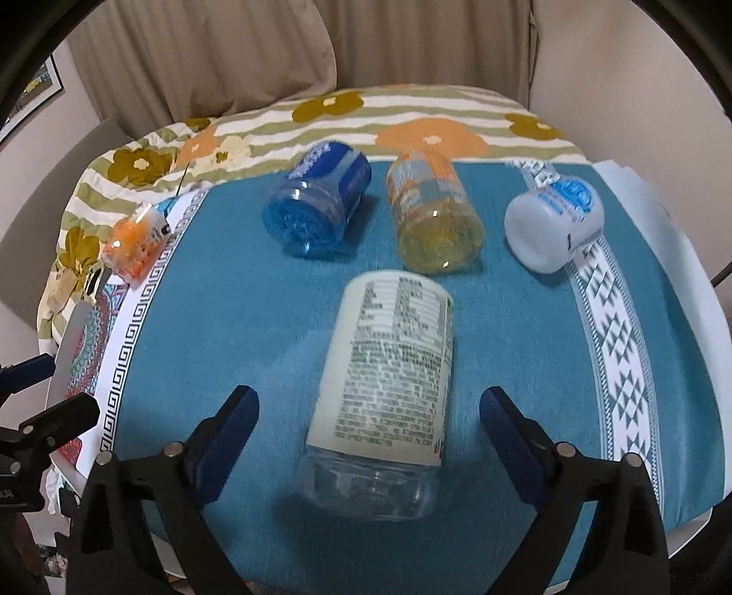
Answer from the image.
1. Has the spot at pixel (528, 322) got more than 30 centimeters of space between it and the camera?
no
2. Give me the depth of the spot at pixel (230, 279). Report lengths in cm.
Somewhere near 22.3 centimeters.
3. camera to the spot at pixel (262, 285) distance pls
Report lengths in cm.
Roughly 21.5 centimeters.
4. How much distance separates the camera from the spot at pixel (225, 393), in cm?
Estimated at 17.3 centimeters.
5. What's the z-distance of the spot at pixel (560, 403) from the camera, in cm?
The depth is 14.1 centimeters.
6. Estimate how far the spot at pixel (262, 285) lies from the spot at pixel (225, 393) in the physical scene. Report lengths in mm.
About 90 millimeters.
